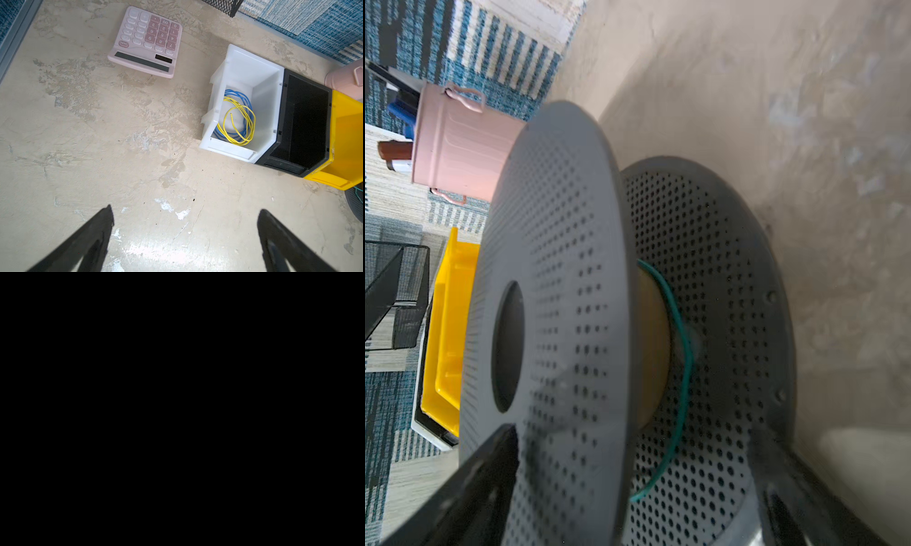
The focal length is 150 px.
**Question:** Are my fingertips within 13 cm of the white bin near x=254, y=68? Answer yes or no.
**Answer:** no

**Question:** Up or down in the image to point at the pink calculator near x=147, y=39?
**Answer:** Go up.

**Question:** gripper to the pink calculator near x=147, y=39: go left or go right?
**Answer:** That's left.

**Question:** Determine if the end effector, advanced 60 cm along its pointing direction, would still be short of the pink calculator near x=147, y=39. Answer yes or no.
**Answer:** no

